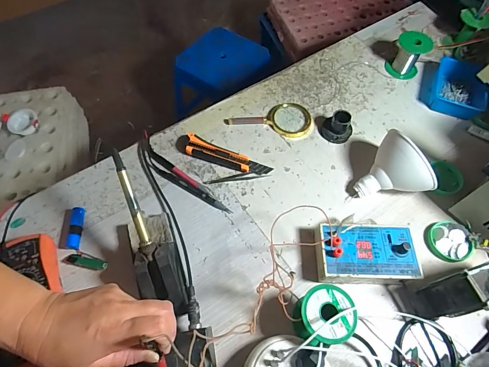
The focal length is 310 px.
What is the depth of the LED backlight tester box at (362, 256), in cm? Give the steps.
Opposite edges: (316, 253), (416, 253)
True size parallel to the image plane ~ 14.9 cm
Apparent size = 416 - 316 = 100 px
Distance = focal length * true size / apparent size = 310 * 14.9 / 100 = 46.2 cm
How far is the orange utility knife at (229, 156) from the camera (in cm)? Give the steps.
Opposite edges: (179, 137), (267, 174)
True size parallel to the image plane ~ 17.2 cm
Apparent size = sqrt((267 - 179)**2 + (174 - 137)**2) = 95 px
Distance = focal length * true size / apparent size = 310 * 17.2 / 95 = 56.1 cm
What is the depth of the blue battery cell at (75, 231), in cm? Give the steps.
Opposite edges: (79, 207), (72, 249)
True size parallel to the image plane ~ 6.7 cm
Apparent size = sqrt((79 - 72)**2 + (249 - 207)**2) = 43 px
Distance = focal length * true size / apparent size = 310 * 6.7 / 43 = 48.3 cm
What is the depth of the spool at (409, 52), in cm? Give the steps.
Opposite edges: (421, 32), (396, 78)
True size parallel to the image plane ~ 11.2 cm
Apparent size = sqrt((421 - 396)**2 + (78 - 32)**2) = 52 px
Distance = focal length * true size / apparent size = 310 * 11.2 / 52 = 66.8 cm
